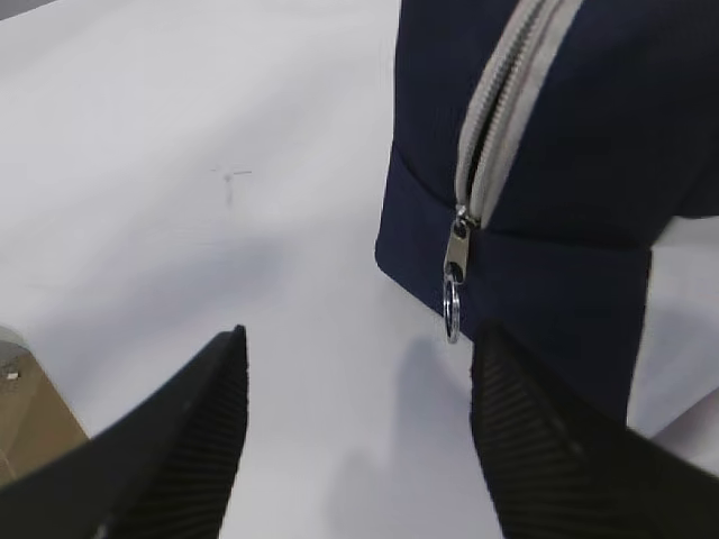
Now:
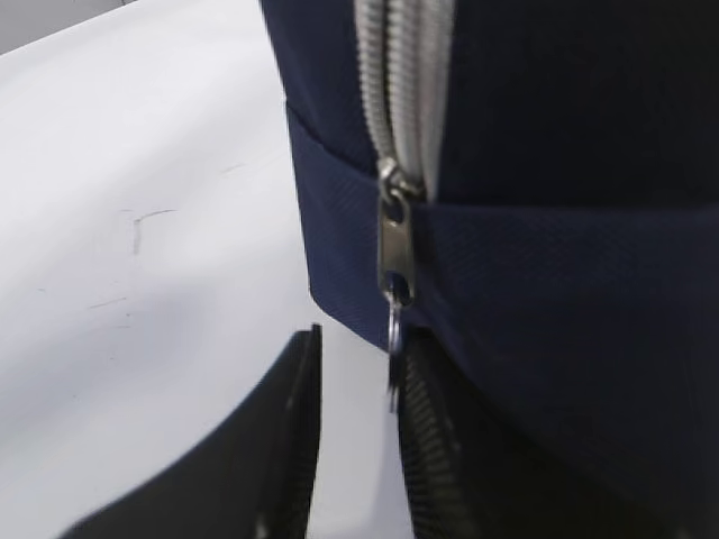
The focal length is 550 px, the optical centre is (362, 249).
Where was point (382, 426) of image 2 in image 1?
[416, 352]
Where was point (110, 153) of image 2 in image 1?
[198, 110]
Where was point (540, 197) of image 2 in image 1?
[544, 237]
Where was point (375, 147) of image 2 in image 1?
[456, 197]
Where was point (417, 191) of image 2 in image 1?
[475, 223]
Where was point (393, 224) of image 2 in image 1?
[459, 238]
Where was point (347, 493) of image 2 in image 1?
[392, 391]
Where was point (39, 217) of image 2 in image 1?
[145, 161]
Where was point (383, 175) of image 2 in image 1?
[459, 214]
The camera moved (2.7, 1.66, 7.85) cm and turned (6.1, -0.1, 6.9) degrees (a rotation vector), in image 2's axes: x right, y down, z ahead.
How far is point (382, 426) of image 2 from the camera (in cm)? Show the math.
Same point in image 1: (416, 352)
Lens distortion: small
Without the rotation = (416, 352) rotated by (-6.1, 0.1, -6.9) degrees = (434, 406)
Parallax in x = 434 - 382 = 52 px
Pixels from centre = 434 - 362 = 72 px
Depth = (focal length * move right - pixels from centre * move ahead) / parallax = (550 * 2.7 - 72 * 7.85) / 52 = (1485 - 565.2) / 52 = 919.8 / 52 = 17.7 cm
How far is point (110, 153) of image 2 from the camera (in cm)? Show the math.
Same point in image 1: (198, 110)
Lens distortion: small
Without the rotation = (198, 110) rotated by (-6.1, 0.1, -6.9) degrees = (190, 191)
Parallax in x = 190 - 110 = 80 px
Pixels from centre = 190 - 362 = -172 px
Depth = (focal length * move right - pixels from centre * move ahead) / parallax = (550 * 2.7 - (-172) * 7.85) / 80 = (1485 - (-1350.2)) / 80 = 2835.2 / 80 = 35.4 cm
